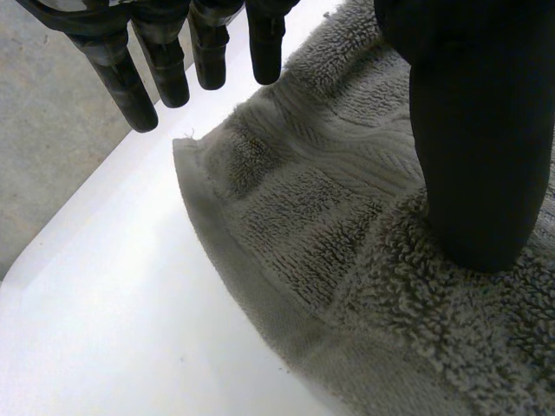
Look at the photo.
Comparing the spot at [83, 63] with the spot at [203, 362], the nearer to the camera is the spot at [203, 362].
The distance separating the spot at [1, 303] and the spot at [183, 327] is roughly 0.381m.
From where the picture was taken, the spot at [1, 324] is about 0.372m away.
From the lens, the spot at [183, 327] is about 0.183m away.
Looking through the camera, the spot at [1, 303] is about 0.421m away.
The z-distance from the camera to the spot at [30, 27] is 0.432m.
